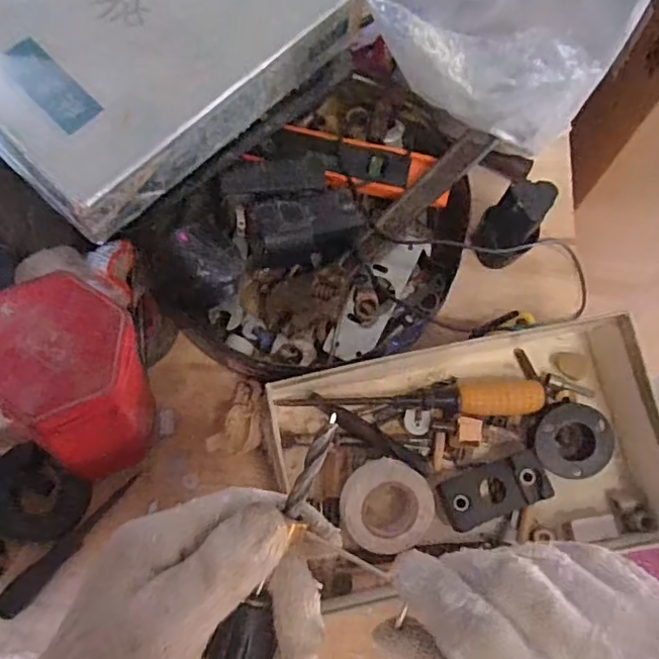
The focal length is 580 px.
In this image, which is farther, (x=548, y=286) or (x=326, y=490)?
(x=548, y=286)

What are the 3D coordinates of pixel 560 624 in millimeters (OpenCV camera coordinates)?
(79, 103, 200)

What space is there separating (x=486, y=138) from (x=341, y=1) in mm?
160

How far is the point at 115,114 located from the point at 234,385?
22.6 centimetres

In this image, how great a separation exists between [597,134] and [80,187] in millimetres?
692

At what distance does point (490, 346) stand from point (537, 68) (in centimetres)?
20.8

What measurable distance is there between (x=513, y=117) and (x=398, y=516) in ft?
1.075

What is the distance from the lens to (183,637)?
0.738 feet

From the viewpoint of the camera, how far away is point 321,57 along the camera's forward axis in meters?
0.495

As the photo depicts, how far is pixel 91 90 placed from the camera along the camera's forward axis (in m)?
0.406

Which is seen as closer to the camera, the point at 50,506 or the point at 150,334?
the point at 50,506

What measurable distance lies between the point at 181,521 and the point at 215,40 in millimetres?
340

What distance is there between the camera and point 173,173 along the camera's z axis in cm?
43.6

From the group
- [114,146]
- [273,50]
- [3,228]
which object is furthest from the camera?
[3,228]

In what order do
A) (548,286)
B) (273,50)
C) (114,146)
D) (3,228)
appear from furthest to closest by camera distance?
(548,286), (3,228), (273,50), (114,146)

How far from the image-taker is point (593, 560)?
23.6cm

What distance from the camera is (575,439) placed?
479mm

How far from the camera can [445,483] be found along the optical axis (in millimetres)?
452

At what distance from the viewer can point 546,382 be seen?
49.1 cm

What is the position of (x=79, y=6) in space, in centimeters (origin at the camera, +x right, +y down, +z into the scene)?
(-17.8, -22.6, 42.2)

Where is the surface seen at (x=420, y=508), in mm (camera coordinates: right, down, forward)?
(68, 137, 435)

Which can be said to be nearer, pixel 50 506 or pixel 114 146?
pixel 114 146

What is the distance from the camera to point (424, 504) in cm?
43.6
